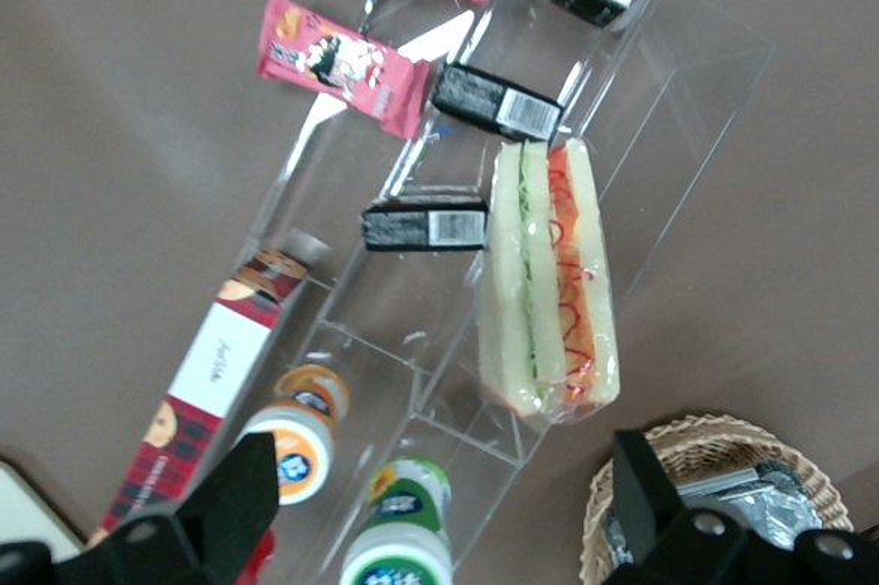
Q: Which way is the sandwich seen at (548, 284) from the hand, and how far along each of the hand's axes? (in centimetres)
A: Right 3.7 cm; up 1.8 cm; forward 11.4 cm.
